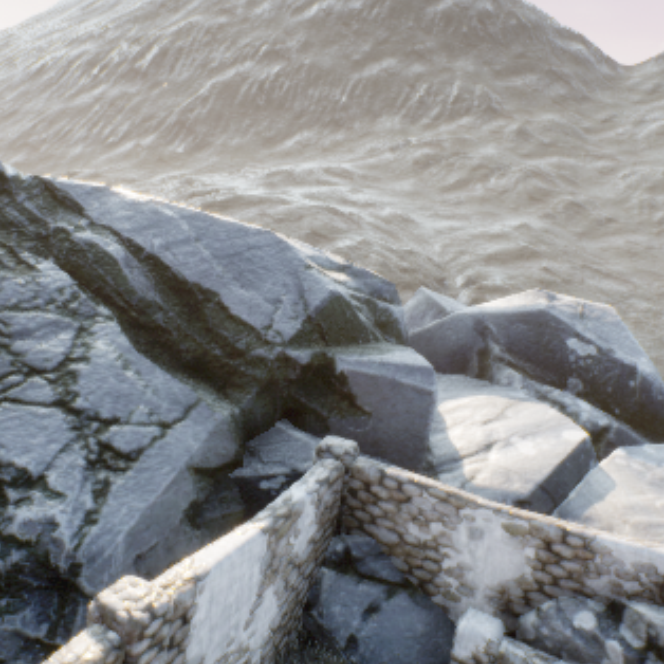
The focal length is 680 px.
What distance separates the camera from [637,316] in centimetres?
3888

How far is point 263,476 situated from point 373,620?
3342 millimetres

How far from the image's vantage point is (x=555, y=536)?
1209cm

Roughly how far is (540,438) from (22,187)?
1405 cm

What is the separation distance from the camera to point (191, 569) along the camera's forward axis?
29.0 ft

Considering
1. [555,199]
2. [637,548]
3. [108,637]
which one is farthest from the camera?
[555,199]

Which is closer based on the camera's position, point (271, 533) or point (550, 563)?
point (271, 533)

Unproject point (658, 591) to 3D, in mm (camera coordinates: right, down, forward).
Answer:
(5245, 4087, 11678)

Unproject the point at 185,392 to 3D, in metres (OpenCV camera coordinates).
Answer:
(-2.89, 1.12, 13.35)

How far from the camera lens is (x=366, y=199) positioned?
53628mm

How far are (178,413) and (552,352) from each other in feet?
40.6

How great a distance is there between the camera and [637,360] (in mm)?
20101

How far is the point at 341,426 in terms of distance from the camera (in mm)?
15324

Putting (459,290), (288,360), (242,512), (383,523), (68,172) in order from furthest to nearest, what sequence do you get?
(68,172) > (459,290) > (288,360) > (242,512) > (383,523)

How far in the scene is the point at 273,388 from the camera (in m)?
15.0

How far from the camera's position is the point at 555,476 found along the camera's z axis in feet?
49.5

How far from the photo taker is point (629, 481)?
51.2ft

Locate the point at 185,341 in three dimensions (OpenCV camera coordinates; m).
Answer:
(-3.32, 0.15, 15.21)

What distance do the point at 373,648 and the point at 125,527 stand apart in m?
4.78

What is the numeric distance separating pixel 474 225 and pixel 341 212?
12.4 metres

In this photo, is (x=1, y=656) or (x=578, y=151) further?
(x=578, y=151)

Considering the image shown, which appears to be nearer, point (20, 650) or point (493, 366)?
point (20, 650)

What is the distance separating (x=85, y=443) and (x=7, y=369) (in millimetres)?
2255
